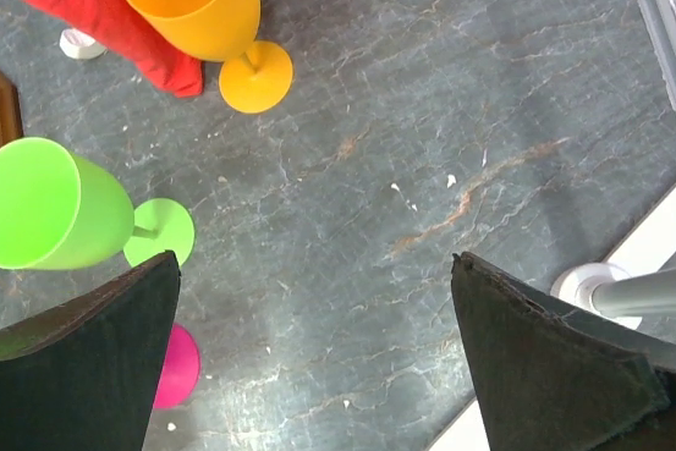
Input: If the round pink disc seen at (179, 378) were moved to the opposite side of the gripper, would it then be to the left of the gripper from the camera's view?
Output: No
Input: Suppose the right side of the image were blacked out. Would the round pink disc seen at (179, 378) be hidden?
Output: No
